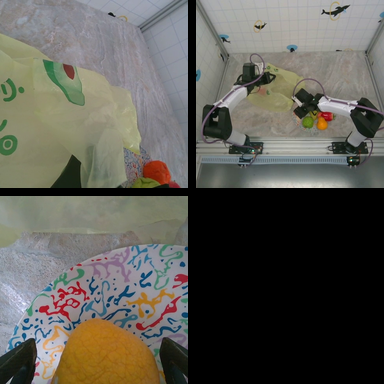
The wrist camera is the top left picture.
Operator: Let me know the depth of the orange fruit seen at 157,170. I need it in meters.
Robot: 0.376 meters.
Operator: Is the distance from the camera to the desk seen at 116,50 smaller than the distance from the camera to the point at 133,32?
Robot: yes
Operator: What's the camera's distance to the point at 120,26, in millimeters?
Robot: The depth is 621 millimeters.
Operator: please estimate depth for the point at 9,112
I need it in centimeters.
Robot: Its depth is about 22.1 centimeters.
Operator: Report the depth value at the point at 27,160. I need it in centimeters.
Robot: 21.9 centimeters from the camera.
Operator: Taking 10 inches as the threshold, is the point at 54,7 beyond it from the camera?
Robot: yes
